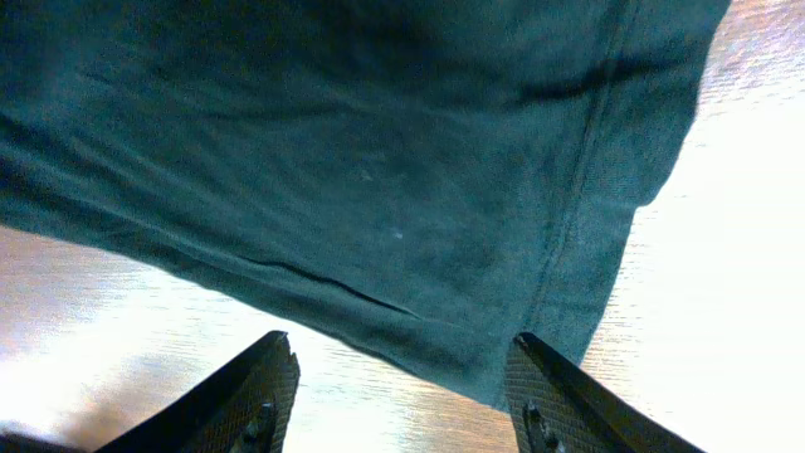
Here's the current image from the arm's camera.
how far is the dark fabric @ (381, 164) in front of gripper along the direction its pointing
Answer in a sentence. Measured along the approach axis, the fingertips are short of the dark fabric @ (381, 164) by 7 cm.
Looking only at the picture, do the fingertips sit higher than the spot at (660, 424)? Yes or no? Yes.
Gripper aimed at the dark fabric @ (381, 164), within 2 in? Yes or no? yes
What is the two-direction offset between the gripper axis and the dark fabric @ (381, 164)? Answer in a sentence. The in-plane displacement from the gripper axis to the dark fabric @ (381, 164) amounts to 1 cm to the left and 3 cm up.
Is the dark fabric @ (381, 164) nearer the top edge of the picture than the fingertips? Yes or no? Yes.
